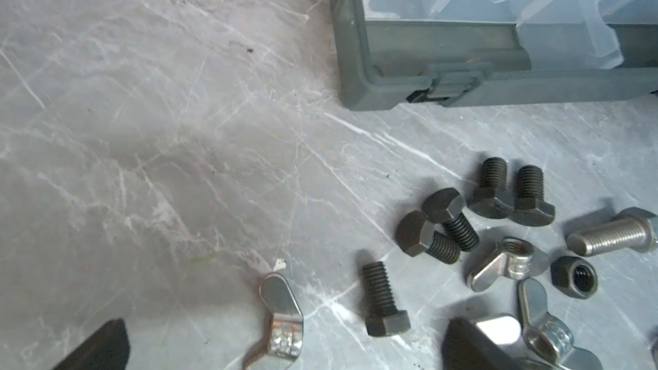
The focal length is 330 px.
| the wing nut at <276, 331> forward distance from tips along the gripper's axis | 1.9 in. |
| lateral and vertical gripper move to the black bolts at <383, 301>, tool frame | Right: 2.1 in, down: 2.2 in. |
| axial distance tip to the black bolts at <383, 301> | 2.4 in. |
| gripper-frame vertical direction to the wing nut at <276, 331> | Down. |
